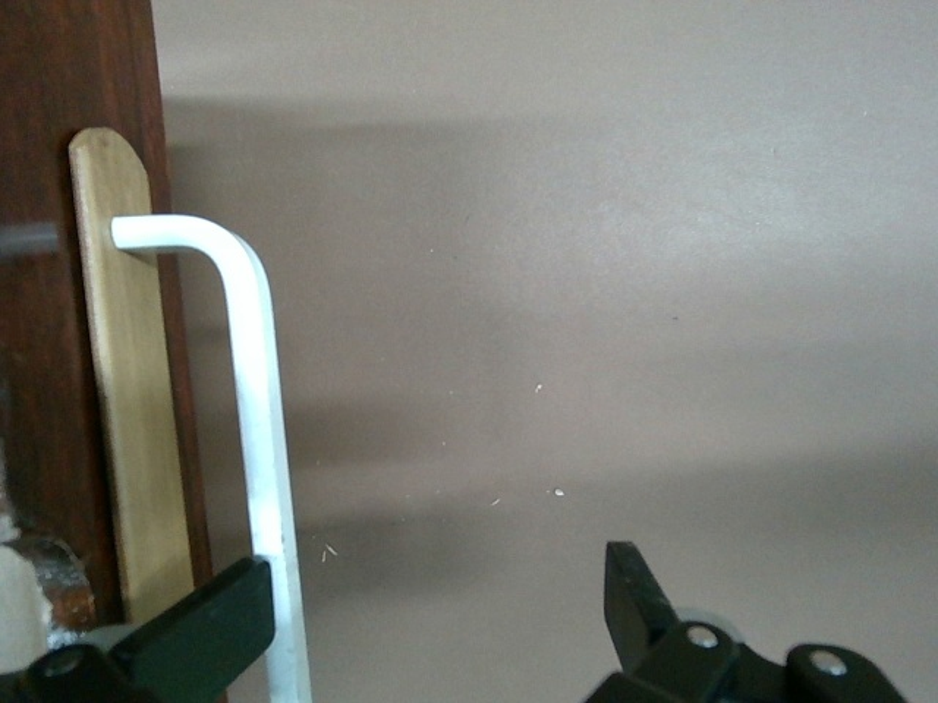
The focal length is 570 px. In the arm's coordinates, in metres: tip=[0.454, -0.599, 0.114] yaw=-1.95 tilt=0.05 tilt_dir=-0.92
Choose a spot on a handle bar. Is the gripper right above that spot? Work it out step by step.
Handle bar: at (263, 441)
Going straight down, the gripper lands at: (447, 469)
Offset right in the picture ≈ -0.040 m
Offset up in the picture ≈ 0.044 m
Picture right, in the arm's axes = (cos(yaw), sin(yaw)) = (cos(-1.95), sin(-1.95)) = (-0.370, -0.929)
Picture up, in the arm's axes = (-sin(yaw), cos(yaw)) = (0.929, -0.370)
Move = offset right · picture right + offset up · picture up = -0.040 · (-0.370, -0.929) + 0.044 · (0.929, -0.370) = (0.056, 0.021) m
Target = tip + move = (0.454, -0.599) + (0.056, 0.021) = (0.510, -0.578) m
Distance to move = √(0.056² + 0.021²) = 0.060 m
Lined up (within 0.02 m)? 0.060 ≥ 0.02, so no
